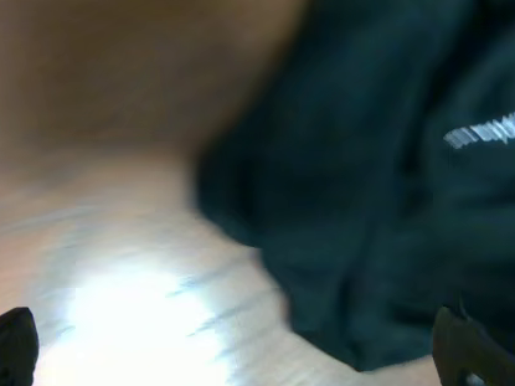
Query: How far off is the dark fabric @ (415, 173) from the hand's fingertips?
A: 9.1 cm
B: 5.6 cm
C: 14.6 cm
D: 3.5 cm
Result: C
